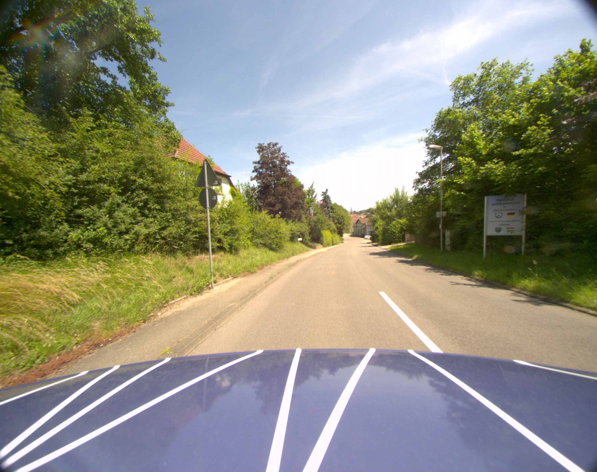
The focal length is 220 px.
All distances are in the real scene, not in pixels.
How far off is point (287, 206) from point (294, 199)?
3.03 metres

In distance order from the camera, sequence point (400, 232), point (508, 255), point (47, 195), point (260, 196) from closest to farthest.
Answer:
point (47, 195) → point (508, 255) → point (260, 196) → point (400, 232)

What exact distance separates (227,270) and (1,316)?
5568 mm

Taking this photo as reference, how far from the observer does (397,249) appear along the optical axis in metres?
19.1

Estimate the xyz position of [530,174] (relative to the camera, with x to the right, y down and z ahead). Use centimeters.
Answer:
(724, -191, 682)

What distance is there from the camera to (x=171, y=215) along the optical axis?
22.9ft

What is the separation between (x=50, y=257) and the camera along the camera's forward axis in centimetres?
460

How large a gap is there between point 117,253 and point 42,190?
185 centimetres

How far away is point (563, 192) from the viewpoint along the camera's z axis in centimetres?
749

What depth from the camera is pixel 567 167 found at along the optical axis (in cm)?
733

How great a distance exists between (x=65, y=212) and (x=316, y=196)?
3014cm

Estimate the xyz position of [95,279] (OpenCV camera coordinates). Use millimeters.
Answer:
(-3975, 848, 4257)

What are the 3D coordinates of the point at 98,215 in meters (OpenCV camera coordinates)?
(-4.87, -0.50, 5.34)

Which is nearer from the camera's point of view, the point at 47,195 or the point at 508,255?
the point at 47,195

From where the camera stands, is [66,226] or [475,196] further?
[475,196]

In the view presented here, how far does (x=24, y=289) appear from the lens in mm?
3066

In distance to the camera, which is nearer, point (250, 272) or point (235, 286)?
point (235, 286)

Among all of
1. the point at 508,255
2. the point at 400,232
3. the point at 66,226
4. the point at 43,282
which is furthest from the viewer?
the point at 400,232

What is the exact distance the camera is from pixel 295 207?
2367 cm

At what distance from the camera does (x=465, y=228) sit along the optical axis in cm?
1080

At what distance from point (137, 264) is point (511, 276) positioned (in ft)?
33.5

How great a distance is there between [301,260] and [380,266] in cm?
491

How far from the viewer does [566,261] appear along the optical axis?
20.3 feet
